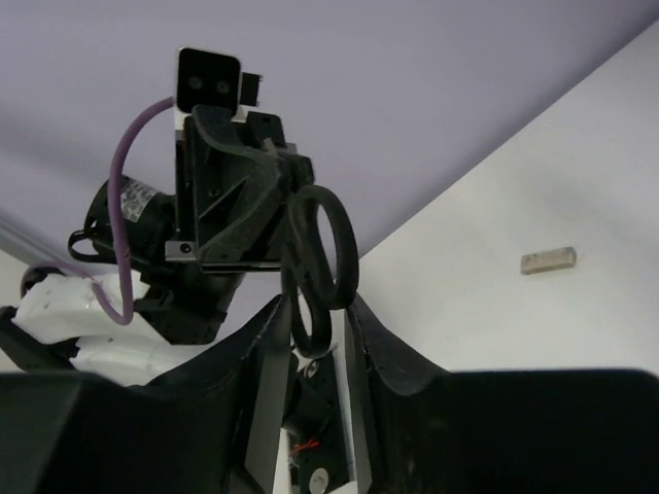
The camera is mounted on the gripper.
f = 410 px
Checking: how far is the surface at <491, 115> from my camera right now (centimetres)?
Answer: 62.4 cm
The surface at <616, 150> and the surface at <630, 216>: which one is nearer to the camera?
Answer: the surface at <630, 216>
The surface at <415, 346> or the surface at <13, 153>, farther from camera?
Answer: the surface at <13, 153>
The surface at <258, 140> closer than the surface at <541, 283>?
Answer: yep
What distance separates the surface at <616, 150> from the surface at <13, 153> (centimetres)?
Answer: 80.1 cm
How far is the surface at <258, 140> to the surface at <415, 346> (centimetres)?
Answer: 35.4 cm
